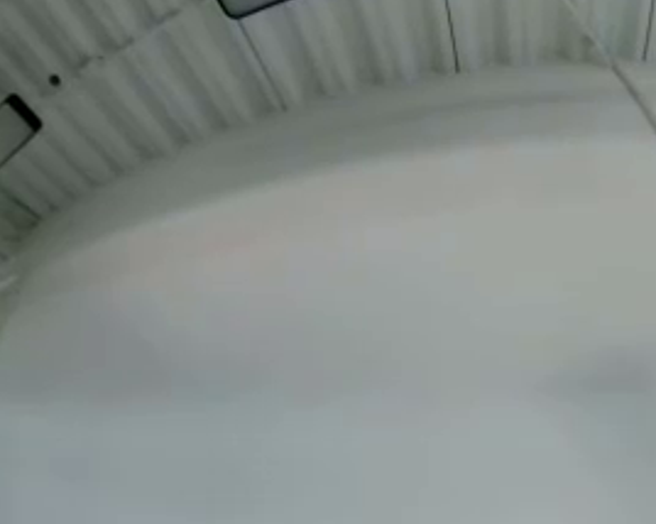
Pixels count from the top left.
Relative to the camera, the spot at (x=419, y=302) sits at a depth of 29.6 in.
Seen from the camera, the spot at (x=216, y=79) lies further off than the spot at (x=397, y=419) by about 36.5 in.
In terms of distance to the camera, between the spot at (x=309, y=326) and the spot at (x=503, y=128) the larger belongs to the spot at (x=503, y=128).
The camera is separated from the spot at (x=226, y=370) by 33.7 in.
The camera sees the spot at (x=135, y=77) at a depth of 61.2 in.
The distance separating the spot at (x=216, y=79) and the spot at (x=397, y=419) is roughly 59.3 in.
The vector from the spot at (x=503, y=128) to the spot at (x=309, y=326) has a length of 31.0 in.
